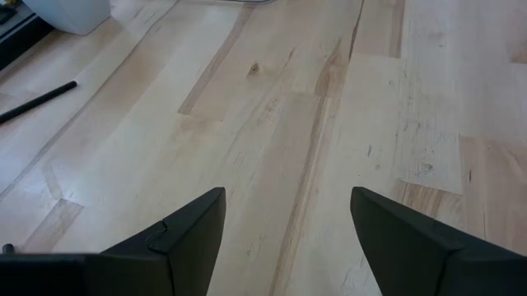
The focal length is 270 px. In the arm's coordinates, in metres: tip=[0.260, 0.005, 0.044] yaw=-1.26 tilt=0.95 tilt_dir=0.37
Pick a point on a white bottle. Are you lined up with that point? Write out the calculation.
White bottle: at (76, 16)
Going straight down, the gripper lands at: (291, 239)
Gap right in the picture ≈ -0.231 m
Gap up in the picture ≈ 0.251 m
Picture right, in the arm's axes = (cos(yaw), sin(yaw)) = (cos(-1.26), sin(-1.26)) = (0.306, -0.952)
Picture up, in the arm's axes = (-sin(yaw), cos(yaw)) = (0.952, 0.306)
Move = gap right × picture right + gap up × picture up = -0.231 × (0.306, -0.952) + 0.251 × (0.952, 0.306) = (0.168, 0.297) m
New position = tip + move = (0.260, 0.005) + (0.168, 0.297) = (0.428, 0.302) m
Length of the move = √(0.168² + 0.297²) = 0.341 m
Lined up (within 0.02 m)? 0.341 ≥ 0.02, so no
